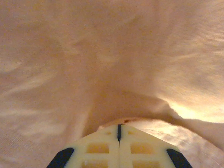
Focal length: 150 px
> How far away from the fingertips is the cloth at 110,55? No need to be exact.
4cm
